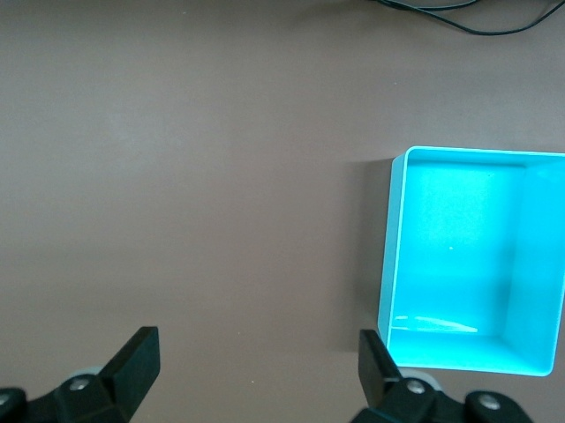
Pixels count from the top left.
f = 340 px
Q: Which one is less deep in the scene, the surface at x=120, y=155 or the surface at x=129, y=393?
A: the surface at x=129, y=393
Q: How far is the surface at x=170, y=302 from where the picture was taken? In centimetres, please.
A: 61.1 centimeters
Q: Depth of the surface at x=431, y=58 from the viewer? In centimetres, please.
A: 55.2 centimeters
Q: Depth of the surface at x=321, y=240 from the viewer? In centimetres, please.
A: 58.8 centimeters
Q: At what distance from the camera does the surface at x=117, y=173 appear? In centimetres, please.
A: 59.1 centimeters
Q: how far away is the surface at x=170, y=302 from the surface at x=321, y=240
In centimetres, please.
A: 29.2 centimeters
